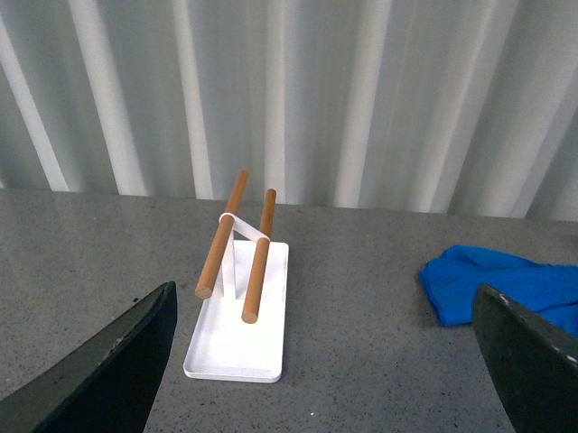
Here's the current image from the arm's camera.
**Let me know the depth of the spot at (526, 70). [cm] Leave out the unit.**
58.6

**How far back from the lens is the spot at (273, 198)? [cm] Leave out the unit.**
49.5

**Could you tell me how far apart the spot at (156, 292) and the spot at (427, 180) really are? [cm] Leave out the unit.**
66.7

